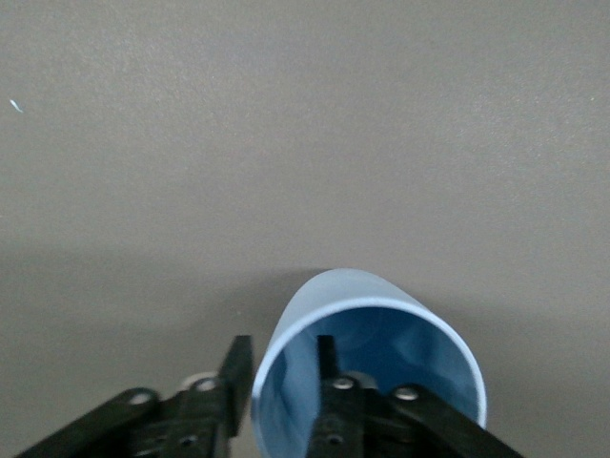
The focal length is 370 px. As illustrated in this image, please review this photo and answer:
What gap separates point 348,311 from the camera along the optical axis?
0.219m

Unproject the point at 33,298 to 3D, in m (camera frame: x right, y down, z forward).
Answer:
(-0.163, 0.039, 0.217)

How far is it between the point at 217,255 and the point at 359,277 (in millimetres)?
84

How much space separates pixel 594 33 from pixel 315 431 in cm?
25.7

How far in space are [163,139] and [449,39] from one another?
0.564 ft

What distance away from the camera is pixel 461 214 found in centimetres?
21.7

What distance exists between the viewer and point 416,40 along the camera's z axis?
0.680ft

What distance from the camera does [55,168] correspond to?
21.0 centimetres

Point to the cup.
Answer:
(367,367)

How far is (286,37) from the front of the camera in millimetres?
206

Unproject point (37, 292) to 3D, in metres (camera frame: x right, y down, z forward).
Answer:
(-0.160, 0.035, 0.217)

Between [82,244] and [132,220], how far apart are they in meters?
0.033

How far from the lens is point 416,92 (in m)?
0.210

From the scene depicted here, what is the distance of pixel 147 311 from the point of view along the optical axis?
0.219 metres

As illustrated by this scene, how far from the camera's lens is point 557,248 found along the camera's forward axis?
0.220 meters
